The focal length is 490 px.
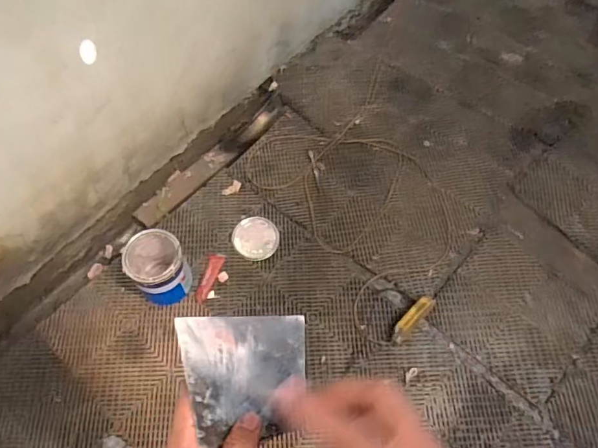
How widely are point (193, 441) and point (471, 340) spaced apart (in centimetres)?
130.5

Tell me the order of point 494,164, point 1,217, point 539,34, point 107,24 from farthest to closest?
1. point 539,34
2. point 494,164
3. point 1,217
4. point 107,24

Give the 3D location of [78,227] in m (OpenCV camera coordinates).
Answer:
(-0.727, 0.012, 1.594)

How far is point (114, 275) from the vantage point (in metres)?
1.55

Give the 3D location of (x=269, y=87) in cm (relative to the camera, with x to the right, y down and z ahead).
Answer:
(-11.5, -52.8, 187.9)

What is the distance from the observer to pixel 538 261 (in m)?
1.59

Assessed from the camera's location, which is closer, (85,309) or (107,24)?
(107,24)

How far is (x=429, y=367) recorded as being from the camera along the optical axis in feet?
4.73

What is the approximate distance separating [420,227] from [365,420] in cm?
141.8

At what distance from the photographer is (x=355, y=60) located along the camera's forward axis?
72.30 inches

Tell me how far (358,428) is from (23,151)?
126.1cm

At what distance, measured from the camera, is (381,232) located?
164.3 cm

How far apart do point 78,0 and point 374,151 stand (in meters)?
1.05

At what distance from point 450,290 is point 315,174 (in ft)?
1.96

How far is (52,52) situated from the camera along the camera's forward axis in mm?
1150

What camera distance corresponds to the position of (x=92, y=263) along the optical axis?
179.0cm

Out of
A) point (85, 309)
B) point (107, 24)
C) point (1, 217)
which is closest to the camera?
point (107, 24)

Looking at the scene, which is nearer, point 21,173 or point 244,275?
point 21,173

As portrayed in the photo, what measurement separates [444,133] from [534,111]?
333 millimetres

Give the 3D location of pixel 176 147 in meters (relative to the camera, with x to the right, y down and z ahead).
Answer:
(-0.436, -0.273, 1.728)

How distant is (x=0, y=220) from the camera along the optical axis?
133.2 centimetres

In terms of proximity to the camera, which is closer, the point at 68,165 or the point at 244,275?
the point at 68,165

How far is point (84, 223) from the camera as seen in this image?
1.59 metres
